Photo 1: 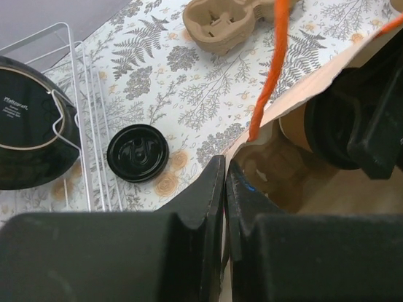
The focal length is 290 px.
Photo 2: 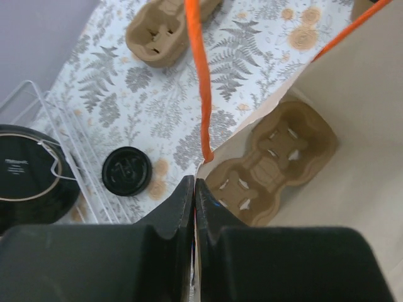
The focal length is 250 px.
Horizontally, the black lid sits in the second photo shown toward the left.
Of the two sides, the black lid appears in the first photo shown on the left.
